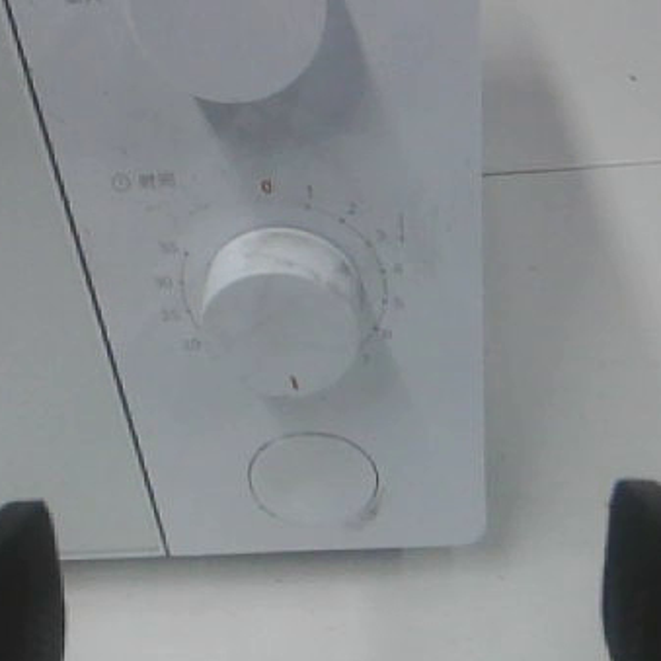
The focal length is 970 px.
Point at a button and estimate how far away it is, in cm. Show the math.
Position in the image: (314, 476)
Opposite edges: (248, 479), (377, 479)
Span in the image = 377 − 248 = 129 px
Real span ≈ 3.5 cm
Depth = focal length × real span / span in the image = 970 × 3.5 / 129 = 26.3 cm
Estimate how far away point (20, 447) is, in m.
0.27
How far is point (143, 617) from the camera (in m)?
0.29
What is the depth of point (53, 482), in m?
0.27
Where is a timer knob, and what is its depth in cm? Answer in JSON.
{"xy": [281, 305], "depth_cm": 21.2}
